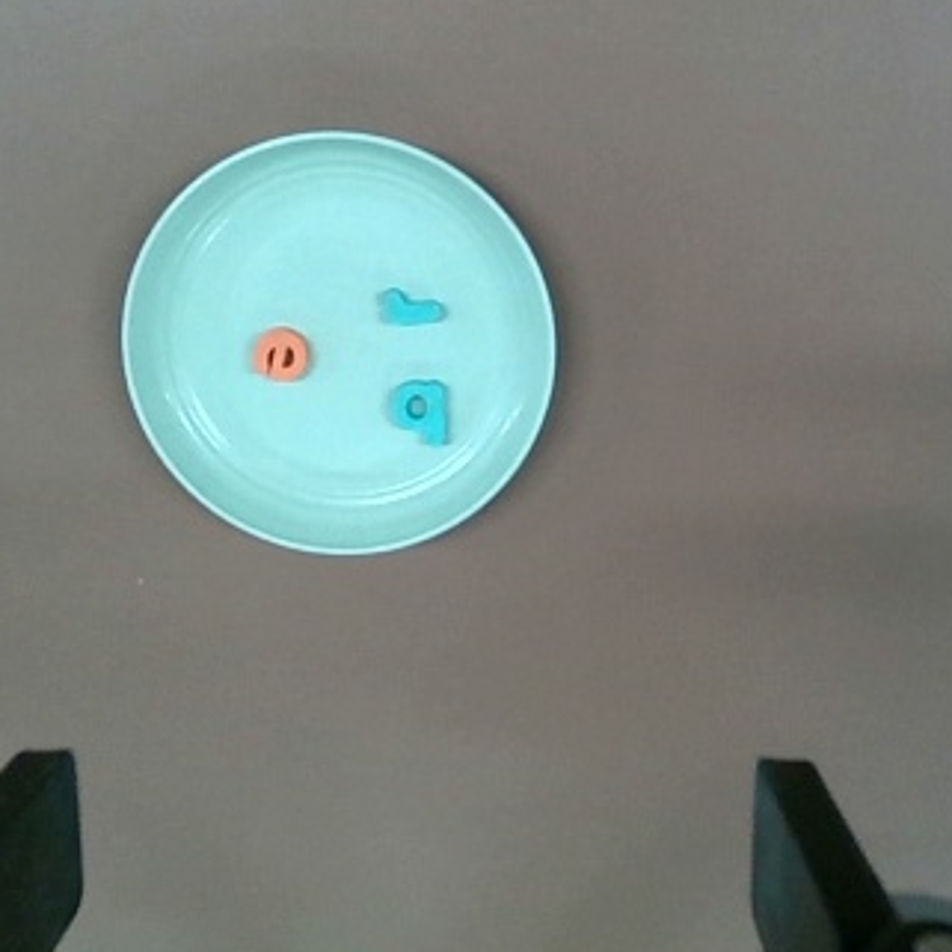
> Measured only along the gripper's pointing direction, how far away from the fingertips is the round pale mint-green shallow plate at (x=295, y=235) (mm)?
383 mm.
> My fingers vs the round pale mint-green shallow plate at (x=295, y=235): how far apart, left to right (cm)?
8.2 cm left.
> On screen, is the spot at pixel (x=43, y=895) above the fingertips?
No.
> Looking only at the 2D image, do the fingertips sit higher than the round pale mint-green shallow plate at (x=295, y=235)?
No.
